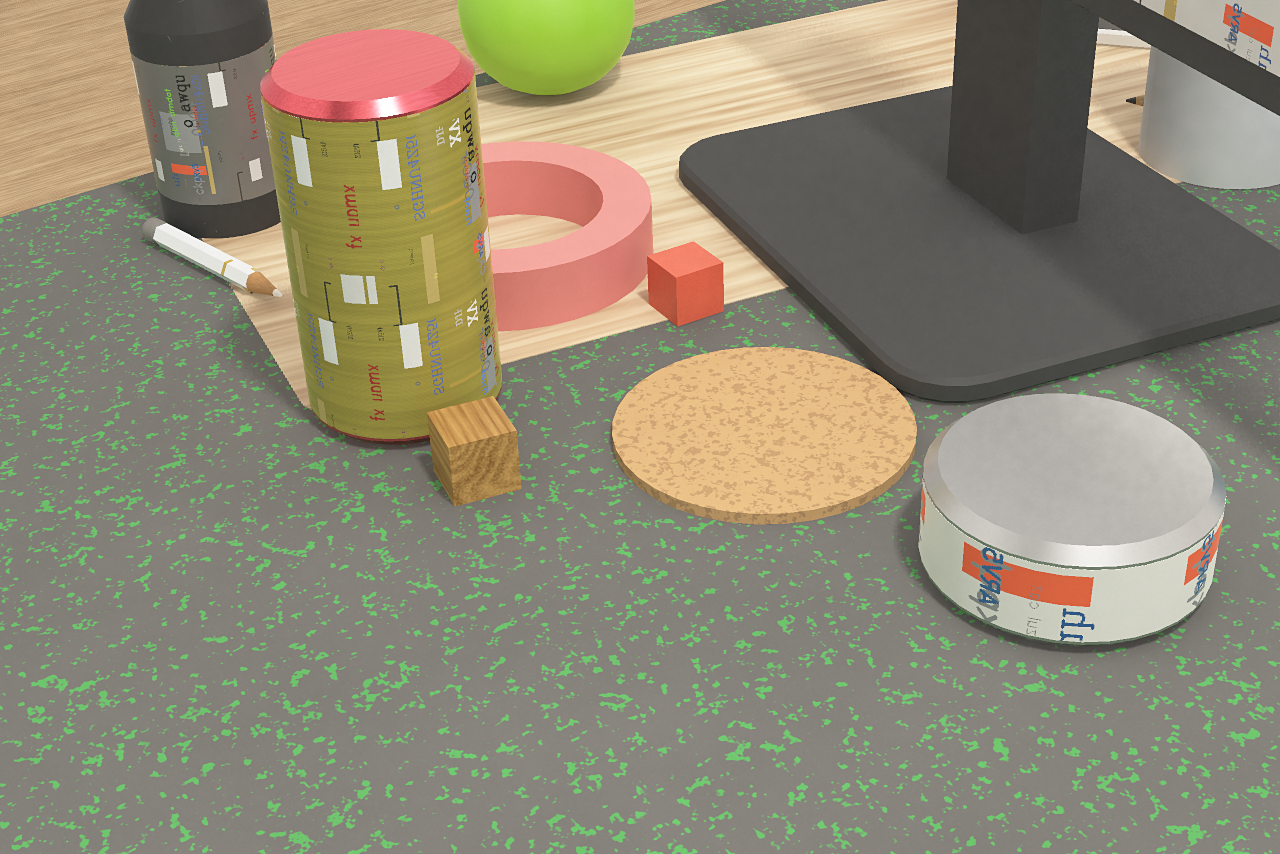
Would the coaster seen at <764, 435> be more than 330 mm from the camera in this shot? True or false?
True.

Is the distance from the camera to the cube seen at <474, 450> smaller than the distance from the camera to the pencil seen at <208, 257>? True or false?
True.

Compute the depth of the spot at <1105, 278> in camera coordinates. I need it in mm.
667 mm.

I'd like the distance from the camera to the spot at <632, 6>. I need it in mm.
831 mm.

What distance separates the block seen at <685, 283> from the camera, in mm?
661 mm.

